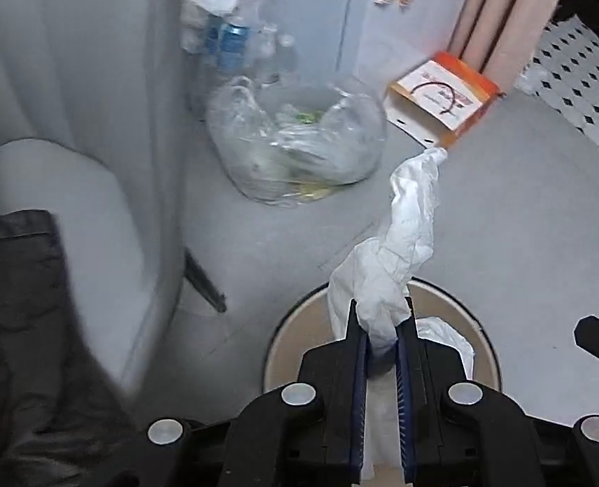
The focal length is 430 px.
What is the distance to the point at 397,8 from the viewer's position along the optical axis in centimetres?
80.2

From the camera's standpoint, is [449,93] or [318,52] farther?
[449,93]

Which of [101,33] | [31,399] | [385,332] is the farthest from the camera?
[101,33]

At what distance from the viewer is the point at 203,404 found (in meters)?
0.777

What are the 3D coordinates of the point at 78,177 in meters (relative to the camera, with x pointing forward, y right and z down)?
(0.473, -0.273, -0.073)

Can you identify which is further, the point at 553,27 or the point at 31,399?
the point at 553,27

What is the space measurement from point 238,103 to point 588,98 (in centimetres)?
127.5

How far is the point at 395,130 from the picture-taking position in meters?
1.103

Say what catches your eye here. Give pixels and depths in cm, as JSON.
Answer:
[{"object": "crumpled white tissue", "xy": [402, 238], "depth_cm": 11.6}, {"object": "round cream trash bin", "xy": [299, 329], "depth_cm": 44.9}]

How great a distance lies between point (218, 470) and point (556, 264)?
1.083 meters

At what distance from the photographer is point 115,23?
25.1cm

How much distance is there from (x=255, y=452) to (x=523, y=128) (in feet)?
4.351

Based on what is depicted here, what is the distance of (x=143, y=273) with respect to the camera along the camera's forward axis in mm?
421

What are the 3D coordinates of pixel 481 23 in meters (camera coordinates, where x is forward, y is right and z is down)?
(0.995, 0.486, -0.607)

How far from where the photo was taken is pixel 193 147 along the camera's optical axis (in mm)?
1038

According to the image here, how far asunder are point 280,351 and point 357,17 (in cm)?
67.6

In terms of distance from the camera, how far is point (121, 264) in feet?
1.394

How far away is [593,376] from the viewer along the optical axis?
0.806 metres
